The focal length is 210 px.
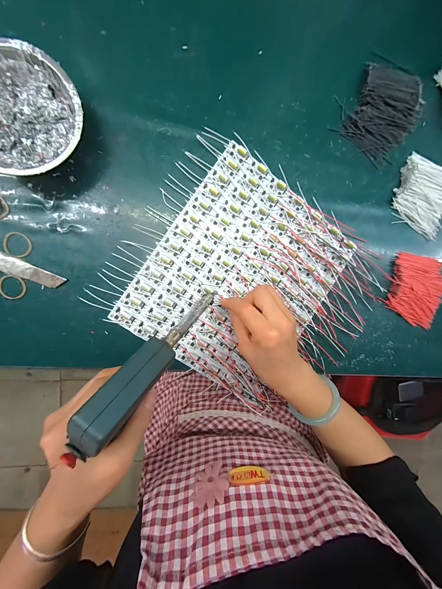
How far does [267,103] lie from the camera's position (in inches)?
11.33

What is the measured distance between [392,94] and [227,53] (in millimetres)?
237

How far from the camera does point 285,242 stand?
1.002 ft

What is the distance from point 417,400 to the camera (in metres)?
0.59

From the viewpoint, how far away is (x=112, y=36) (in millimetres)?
251

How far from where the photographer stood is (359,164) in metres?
0.32

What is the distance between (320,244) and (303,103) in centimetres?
19.7

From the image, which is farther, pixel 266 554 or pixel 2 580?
pixel 2 580

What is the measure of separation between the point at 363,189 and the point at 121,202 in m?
0.35

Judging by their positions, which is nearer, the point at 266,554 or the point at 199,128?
the point at 266,554

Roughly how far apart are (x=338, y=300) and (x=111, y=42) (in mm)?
446

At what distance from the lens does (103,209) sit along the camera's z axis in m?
0.27

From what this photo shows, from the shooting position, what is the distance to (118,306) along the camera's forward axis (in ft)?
0.91

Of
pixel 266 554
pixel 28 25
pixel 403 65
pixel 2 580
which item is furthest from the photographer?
pixel 403 65

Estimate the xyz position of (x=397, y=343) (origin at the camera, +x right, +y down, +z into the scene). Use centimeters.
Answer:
(29.3, 8.2, 35.0)

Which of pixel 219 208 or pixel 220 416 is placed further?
pixel 220 416

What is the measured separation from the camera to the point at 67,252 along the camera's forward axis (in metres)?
0.27

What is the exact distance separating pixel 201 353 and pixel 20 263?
0.25 metres

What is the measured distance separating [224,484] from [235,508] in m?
0.02

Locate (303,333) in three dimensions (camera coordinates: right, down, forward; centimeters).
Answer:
(12.4, 5.8, 31.6)

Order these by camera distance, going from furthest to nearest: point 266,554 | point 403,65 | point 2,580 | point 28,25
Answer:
point 403,65 → point 28,25 → point 2,580 → point 266,554

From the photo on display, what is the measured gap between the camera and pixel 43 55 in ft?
0.70

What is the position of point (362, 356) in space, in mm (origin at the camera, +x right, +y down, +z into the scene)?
(231, 101, 343)
